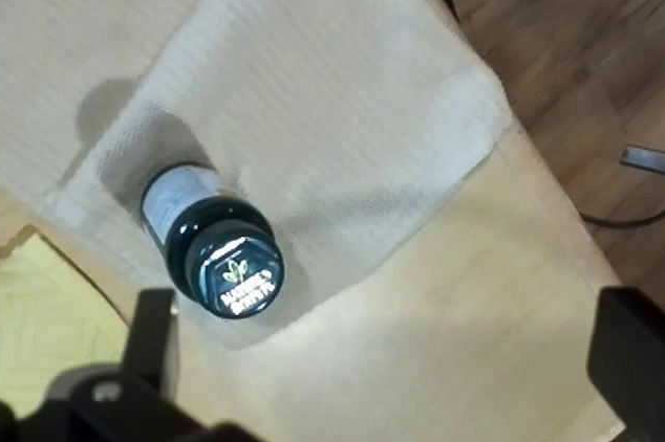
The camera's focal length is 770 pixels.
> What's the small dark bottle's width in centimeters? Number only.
4.6
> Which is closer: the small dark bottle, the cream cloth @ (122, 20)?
small dark bottle
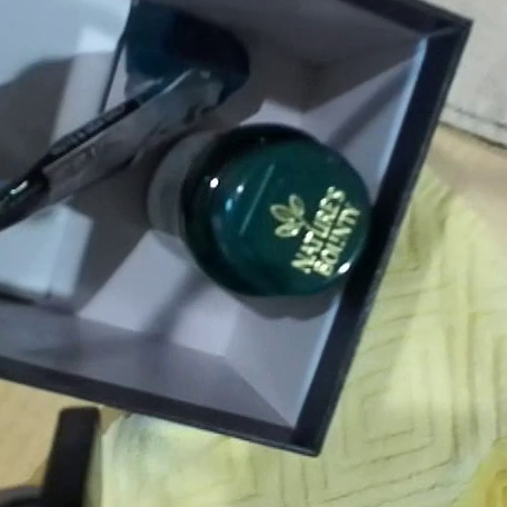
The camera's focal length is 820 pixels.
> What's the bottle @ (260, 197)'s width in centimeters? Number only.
4.5
